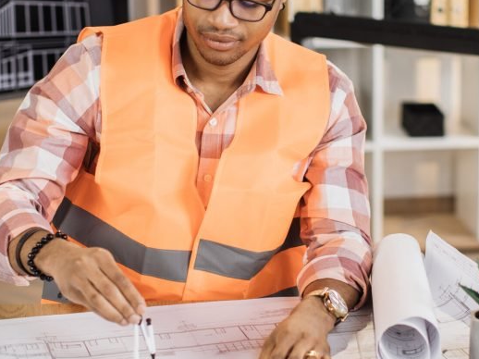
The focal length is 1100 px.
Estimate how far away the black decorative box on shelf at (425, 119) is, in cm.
409.4
